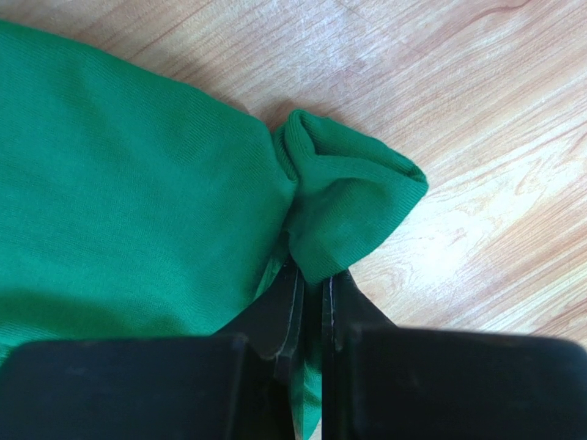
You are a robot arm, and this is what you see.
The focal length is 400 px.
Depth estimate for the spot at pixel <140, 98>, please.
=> approx. 11.4 cm
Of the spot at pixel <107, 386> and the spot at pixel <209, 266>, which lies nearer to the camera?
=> the spot at pixel <107, 386>
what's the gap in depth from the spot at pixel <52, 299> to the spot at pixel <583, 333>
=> approx. 9.1 cm
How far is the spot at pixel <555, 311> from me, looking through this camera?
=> approx. 21.7 cm
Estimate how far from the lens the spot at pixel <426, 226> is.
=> approx. 16.4 cm
